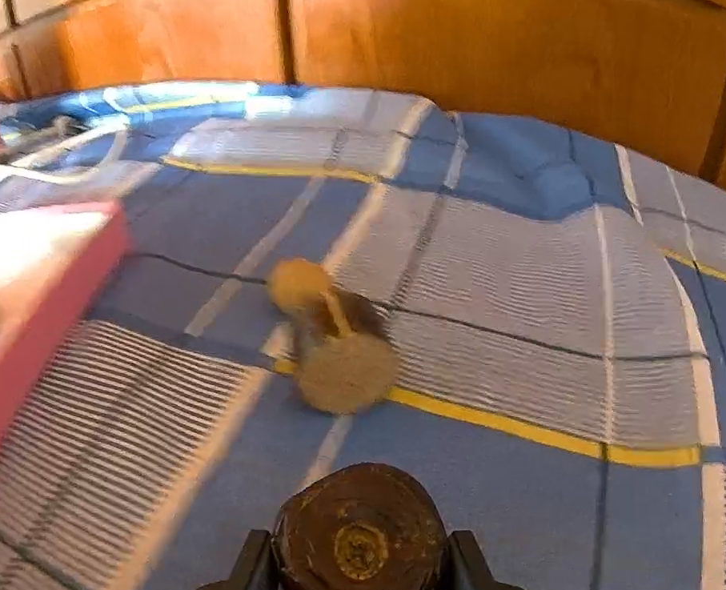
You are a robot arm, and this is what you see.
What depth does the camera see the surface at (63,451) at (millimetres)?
About 148 mm

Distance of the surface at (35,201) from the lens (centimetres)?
About 33.2 cm

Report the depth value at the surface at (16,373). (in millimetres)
About 160 mm

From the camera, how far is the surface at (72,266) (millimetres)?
About 200 mm

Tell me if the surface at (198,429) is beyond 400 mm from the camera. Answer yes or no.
No

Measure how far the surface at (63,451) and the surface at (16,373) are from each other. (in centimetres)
About 4.2 cm

